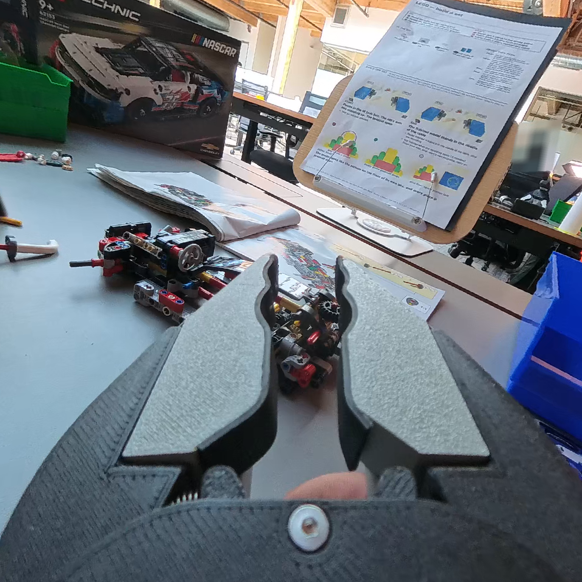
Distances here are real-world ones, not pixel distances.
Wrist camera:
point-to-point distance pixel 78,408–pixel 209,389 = 15.5 centimetres.
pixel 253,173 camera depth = 85.6 centimetres.
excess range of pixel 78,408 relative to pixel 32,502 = 13.3 centimetres.
